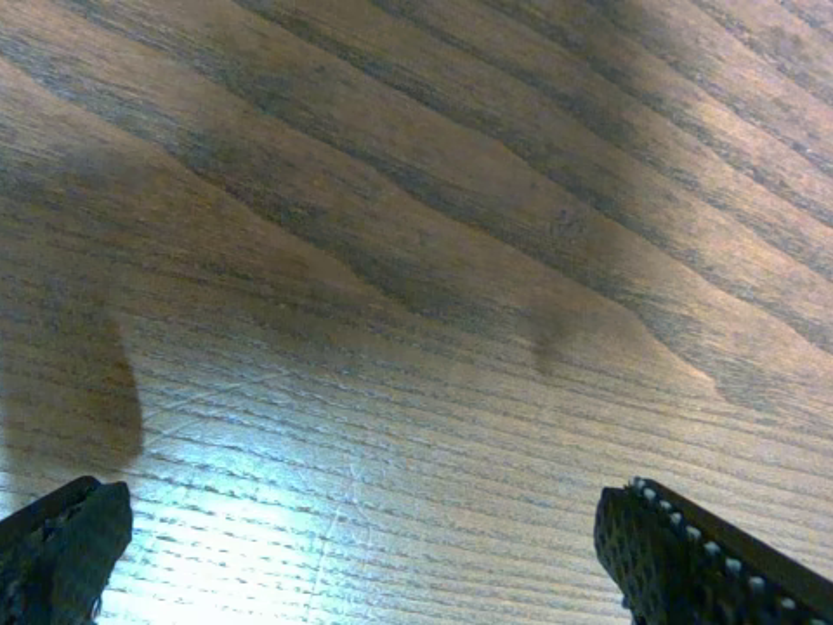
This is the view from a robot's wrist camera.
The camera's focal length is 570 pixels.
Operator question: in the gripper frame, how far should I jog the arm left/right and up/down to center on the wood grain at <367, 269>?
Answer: It's 1 mm right and 32 mm up.
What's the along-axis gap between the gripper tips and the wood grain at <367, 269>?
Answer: About 31 mm along the axis.
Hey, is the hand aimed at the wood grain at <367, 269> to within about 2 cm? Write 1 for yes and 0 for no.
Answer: 0
